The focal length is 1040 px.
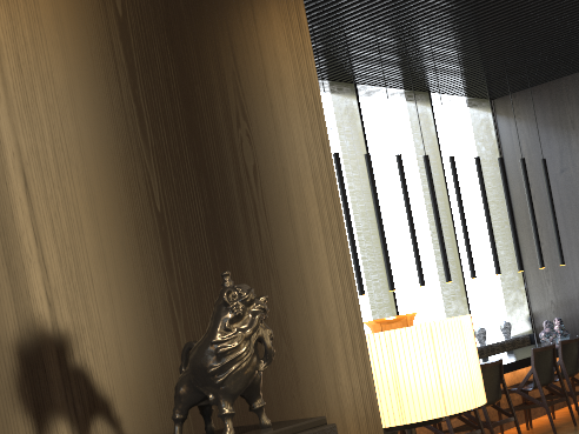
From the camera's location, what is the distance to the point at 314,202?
210 centimetres

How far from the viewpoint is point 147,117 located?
181cm

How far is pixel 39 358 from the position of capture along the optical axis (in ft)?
5.04

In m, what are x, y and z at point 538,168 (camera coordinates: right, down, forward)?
(3.23, -0.62, 13.53)

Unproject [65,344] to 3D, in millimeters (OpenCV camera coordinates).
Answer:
(-337, 192, 1576)

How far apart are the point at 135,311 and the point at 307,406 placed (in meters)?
0.43

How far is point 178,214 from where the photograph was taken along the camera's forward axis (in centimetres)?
181

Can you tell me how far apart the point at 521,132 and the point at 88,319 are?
495 inches

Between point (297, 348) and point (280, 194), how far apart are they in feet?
0.98

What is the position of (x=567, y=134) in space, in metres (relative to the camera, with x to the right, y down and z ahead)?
(3.53, -1.04, 13.25)

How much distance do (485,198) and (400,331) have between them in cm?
891

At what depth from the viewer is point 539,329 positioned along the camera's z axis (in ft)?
44.4

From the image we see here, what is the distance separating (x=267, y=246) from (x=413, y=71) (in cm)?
981

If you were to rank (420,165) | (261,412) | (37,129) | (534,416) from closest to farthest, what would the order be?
1. (261,412)
2. (37,129)
3. (534,416)
4. (420,165)

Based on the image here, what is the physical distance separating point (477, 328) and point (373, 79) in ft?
11.3

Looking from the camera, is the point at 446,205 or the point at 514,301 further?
the point at 514,301

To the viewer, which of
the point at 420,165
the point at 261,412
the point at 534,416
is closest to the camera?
the point at 261,412

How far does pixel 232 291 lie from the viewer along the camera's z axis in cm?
150

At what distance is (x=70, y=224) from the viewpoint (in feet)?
5.36

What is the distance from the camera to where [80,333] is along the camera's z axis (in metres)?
1.60

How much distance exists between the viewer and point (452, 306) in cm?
1263

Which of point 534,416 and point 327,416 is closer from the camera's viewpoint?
point 327,416
